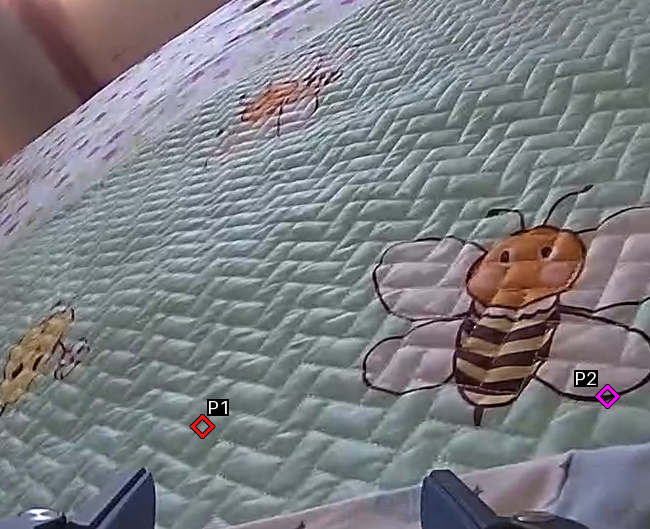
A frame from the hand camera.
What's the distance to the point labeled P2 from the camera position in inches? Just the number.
7.5

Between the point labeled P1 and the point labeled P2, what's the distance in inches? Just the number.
6.7

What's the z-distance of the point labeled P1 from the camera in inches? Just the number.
11.4

